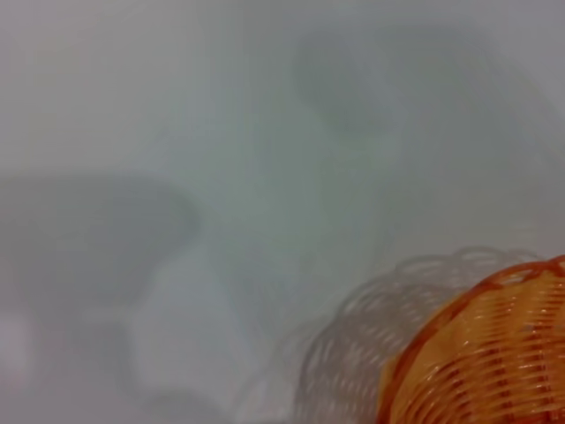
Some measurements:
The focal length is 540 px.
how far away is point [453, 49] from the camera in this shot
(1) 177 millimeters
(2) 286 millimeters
(2) 286 millimeters
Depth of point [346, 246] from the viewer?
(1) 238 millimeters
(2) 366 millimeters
(1) 238 millimeters
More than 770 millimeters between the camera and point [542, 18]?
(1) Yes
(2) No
(2) No
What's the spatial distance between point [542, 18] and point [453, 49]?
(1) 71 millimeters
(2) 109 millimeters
(1) 71 millimeters
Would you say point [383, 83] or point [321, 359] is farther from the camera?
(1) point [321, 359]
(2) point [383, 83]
(2) point [383, 83]
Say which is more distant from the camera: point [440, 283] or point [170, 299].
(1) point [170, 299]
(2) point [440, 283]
(2) point [440, 283]
